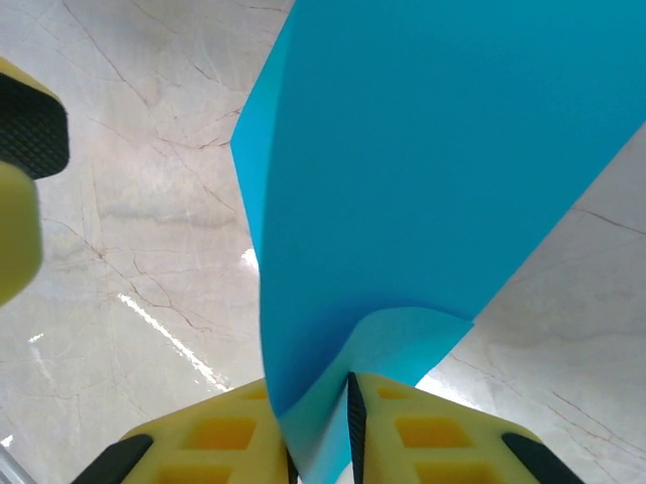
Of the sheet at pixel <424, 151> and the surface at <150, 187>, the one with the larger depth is the surface at <150, 187>.
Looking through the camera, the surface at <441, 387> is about 0.121 metres away.
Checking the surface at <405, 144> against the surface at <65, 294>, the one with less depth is the surface at <405, 144>.
